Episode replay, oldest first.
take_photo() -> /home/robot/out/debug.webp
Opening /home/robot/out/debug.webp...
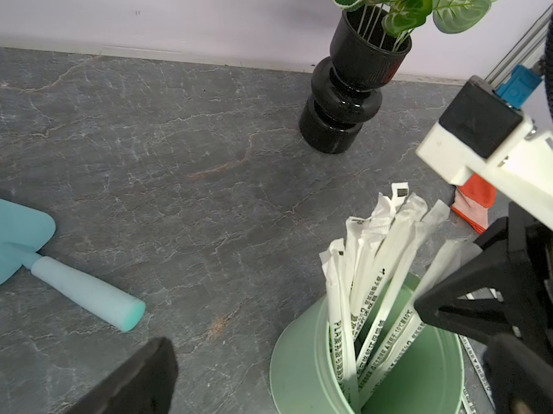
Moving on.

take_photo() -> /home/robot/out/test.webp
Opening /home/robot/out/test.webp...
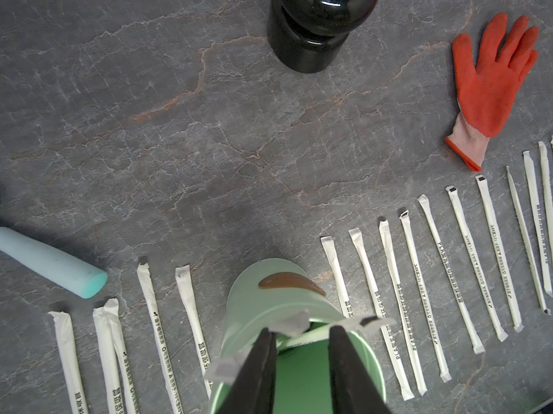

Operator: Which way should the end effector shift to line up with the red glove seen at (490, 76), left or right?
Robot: right
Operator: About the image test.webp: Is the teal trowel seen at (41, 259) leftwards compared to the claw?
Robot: yes
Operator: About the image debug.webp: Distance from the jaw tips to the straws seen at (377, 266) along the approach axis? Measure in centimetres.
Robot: Something like 9.0 cm.
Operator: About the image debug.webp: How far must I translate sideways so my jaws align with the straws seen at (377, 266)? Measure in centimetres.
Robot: It's 3.3 cm to the right.
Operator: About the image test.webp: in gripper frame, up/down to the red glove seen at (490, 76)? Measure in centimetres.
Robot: 9.2 cm up in the wrist view.
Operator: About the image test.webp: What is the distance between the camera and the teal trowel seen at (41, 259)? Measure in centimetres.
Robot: Somewhere near 21.1 cm.
